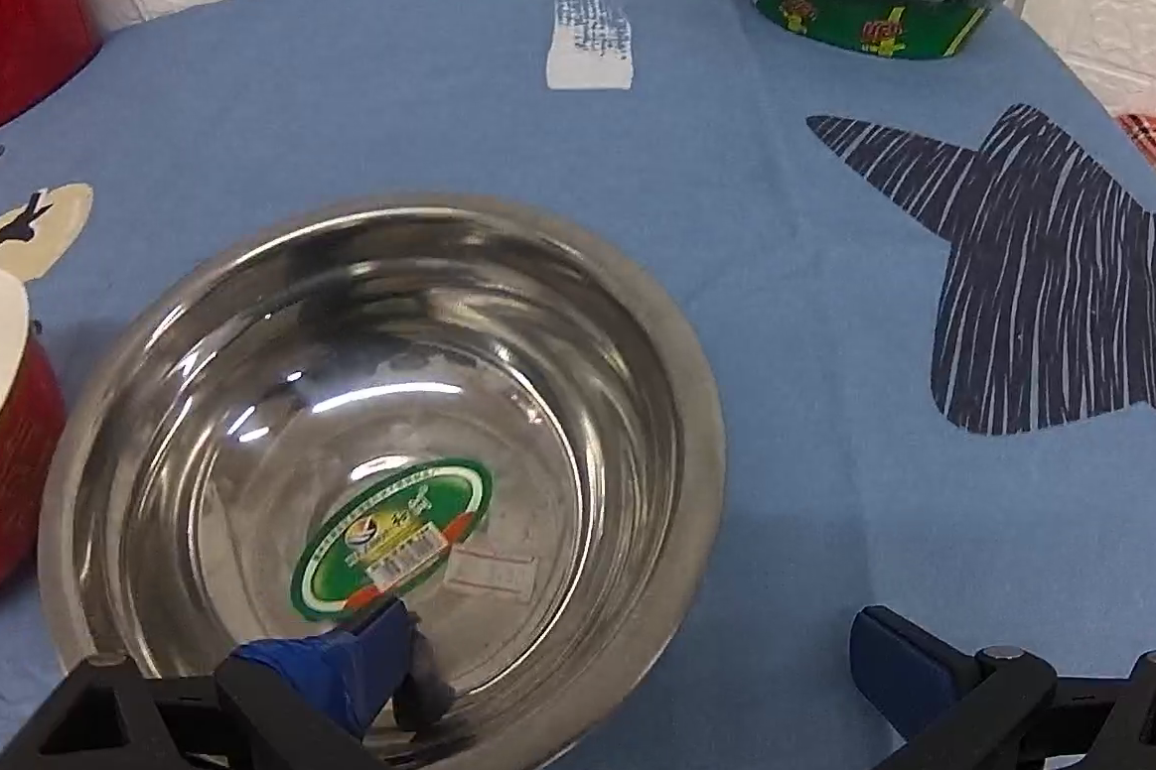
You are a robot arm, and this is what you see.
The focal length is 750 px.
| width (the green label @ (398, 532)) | 0.9 in |
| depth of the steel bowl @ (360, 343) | 6.8 in |
